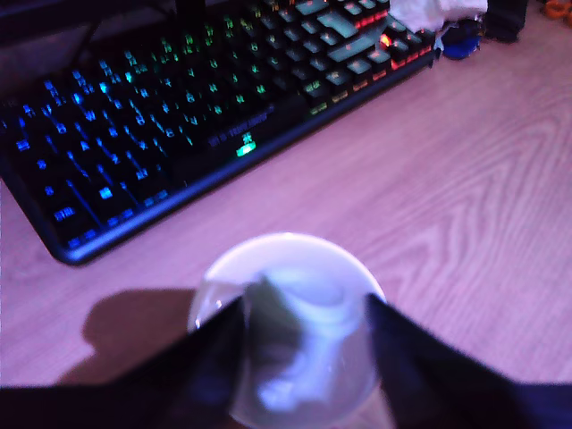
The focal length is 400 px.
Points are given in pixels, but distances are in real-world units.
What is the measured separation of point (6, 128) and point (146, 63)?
0.100 m

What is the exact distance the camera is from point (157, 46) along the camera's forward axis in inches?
11.88

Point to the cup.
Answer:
(269,239)

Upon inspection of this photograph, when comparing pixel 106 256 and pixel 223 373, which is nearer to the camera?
pixel 223 373

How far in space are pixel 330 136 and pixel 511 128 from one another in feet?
0.538

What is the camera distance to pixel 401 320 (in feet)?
0.355

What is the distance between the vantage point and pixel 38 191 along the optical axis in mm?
232

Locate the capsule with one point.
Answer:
(288, 351)

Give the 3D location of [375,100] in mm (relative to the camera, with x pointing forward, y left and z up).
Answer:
(359, -77, 104)

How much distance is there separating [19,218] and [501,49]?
46.1 centimetres

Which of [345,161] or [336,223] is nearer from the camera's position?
[336,223]

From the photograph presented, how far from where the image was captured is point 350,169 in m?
0.313

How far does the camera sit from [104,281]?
24.5 cm

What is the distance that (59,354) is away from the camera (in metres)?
0.220

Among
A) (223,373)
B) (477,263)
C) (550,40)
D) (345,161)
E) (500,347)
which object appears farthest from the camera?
(550,40)

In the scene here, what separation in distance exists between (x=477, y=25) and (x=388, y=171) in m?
0.204

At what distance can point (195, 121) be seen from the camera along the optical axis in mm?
271

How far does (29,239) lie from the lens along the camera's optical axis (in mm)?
255

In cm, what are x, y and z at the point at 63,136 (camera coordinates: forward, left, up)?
(25.1, 14.0, 5.1)
